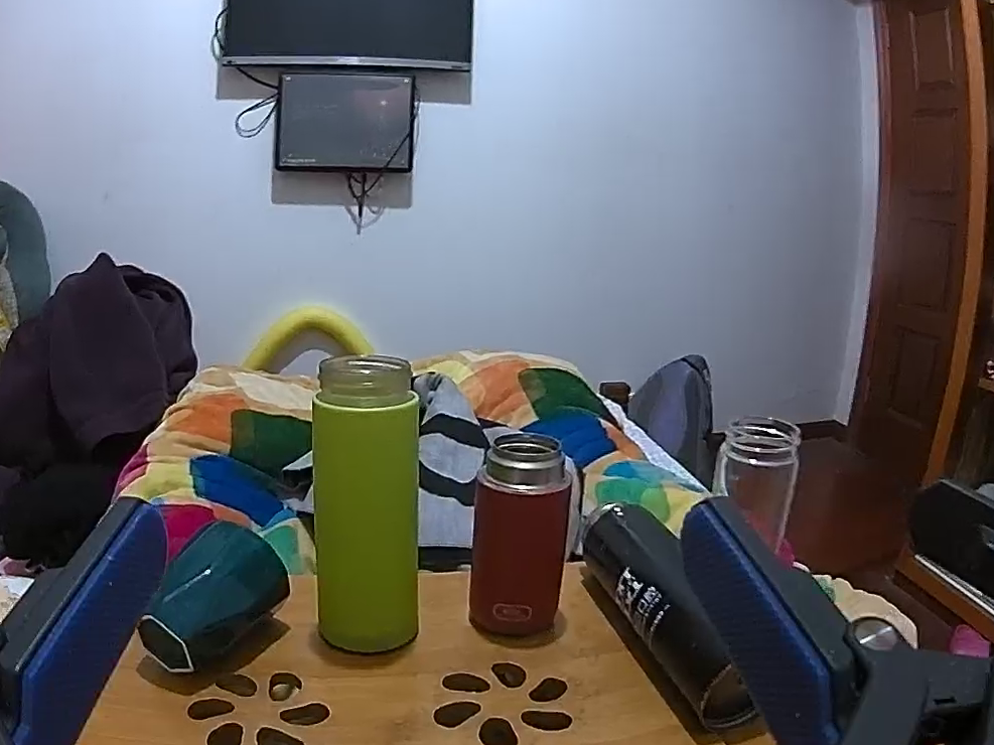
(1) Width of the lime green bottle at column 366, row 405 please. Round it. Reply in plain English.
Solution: The lime green bottle at column 366, row 405 measures 6 cm across.
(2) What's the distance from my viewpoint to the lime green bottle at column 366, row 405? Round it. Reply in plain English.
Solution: Measured from the camera, the lime green bottle at column 366, row 405 is 33 cm away.
